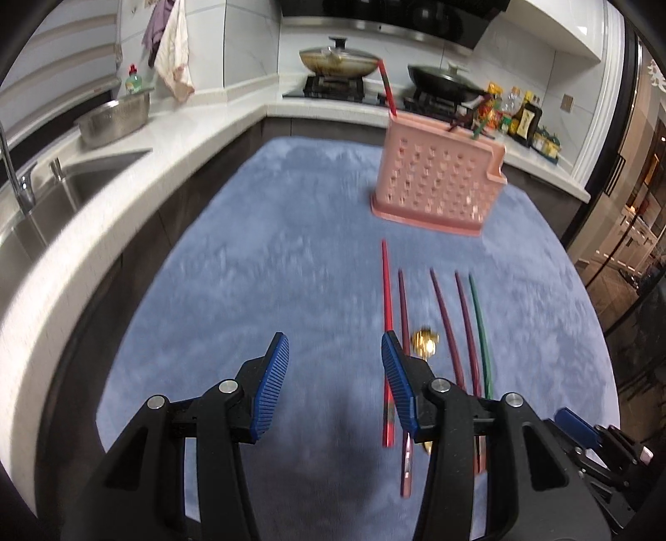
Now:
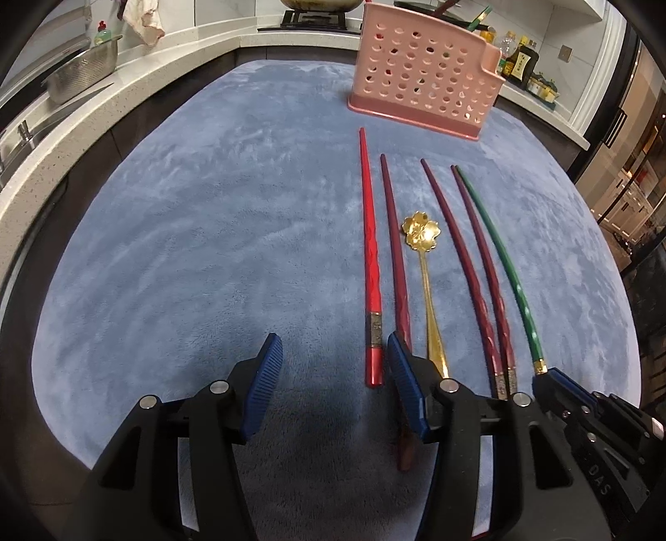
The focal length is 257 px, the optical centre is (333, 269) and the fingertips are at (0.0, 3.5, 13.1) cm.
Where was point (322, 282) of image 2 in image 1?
[356, 380]
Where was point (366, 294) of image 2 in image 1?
[385, 384]
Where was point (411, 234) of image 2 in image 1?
[417, 346]
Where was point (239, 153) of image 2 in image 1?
[286, 265]
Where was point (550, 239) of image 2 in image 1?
[533, 325]
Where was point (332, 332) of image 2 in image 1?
[362, 416]
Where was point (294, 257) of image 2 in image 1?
[337, 363]
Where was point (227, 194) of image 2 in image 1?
[283, 307]
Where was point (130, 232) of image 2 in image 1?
[203, 329]
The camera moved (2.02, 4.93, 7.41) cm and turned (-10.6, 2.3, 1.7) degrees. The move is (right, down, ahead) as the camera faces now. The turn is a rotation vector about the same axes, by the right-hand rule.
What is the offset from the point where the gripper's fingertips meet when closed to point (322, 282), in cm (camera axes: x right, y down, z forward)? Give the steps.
Same point in image 1: (356, 380)
Lens distortion: too large to triangulate
Depth by eye ≈ 14.7 cm
Right of the camera = (x − centre x) × depth ÷ focal length = (322 − 333) × 14.7 ÷ 257 = -0.6 cm
Down from the camera = (y − centre y) × depth ÷ focal length = (282 − 269) × 14.7 ÷ 257 = 0.7 cm
Offset = (right, down, depth) − fingertips = (-0.6, 0.7, 14.7) − (0.0, 3.5, 13.1) = (-0.6, -2.8, 1.6) cm
If I closed now, would that point be between the fingertips? no
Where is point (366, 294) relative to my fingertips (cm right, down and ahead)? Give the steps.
Same point in image 1: (385, 384)
Lens distortion: too large to triangulate
Depth by eye ≈ 14.5 cm
Right of the camera = (x − centre x) × depth ÷ focal length = (366 − 333) × 14.5 ÷ 257 = 1.9 cm
Down from the camera = (y − centre y) × depth ÷ focal length = (294 − 269) × 14.5 ÷ 257 = 1.4 cm
Offset = (right, down, depth) − fingertips = (1.9, 1.4, 14.5) − (0.0, 3.5, 13.1) = (1.9, -2.1, 1.4) cm
If I closed now, would that point be between the fingertips? no
